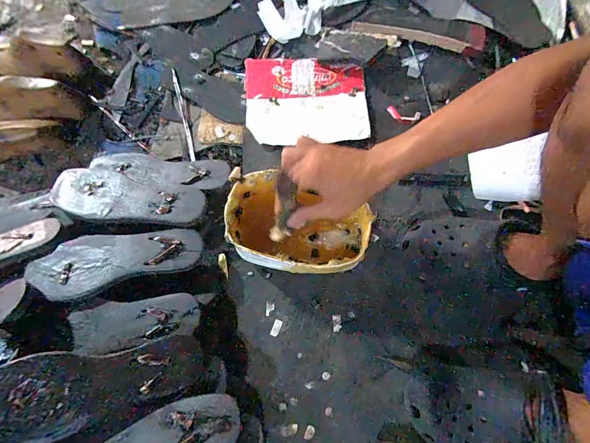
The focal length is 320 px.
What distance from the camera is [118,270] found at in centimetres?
44.5

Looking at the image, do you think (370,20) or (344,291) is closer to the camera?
(344,291)

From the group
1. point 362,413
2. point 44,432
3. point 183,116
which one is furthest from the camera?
point 183,116

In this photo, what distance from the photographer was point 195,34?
0.677 meters

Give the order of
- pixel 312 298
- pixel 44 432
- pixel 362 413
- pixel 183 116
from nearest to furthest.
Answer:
pixel 44 432, pixel 362 413, pixel 312 298, pixel 183 116

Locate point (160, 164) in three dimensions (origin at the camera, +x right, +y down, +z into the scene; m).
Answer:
(-0.226, -0.096, 0.546)

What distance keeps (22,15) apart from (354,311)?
0.912 meters

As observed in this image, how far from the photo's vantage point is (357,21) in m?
0.636

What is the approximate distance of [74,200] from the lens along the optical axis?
0.483m

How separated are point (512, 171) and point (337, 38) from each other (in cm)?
39.9

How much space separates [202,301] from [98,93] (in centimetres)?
45.8

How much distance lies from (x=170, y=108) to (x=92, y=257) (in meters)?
0.315

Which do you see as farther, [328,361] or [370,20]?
[370,20]

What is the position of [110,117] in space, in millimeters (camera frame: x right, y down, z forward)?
(-347, -196, 610)

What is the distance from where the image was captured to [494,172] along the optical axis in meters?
0.516

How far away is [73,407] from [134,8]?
0.767 m

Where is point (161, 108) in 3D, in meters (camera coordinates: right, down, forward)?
(-0.255, -0.215, 0.619)

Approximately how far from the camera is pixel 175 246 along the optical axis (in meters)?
0.465

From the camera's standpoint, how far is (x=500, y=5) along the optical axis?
658mm

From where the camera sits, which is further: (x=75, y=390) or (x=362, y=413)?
(x=362, y=413)

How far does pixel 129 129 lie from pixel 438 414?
26.35 inches

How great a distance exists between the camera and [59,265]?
1.451ft

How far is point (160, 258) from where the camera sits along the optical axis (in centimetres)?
45.6
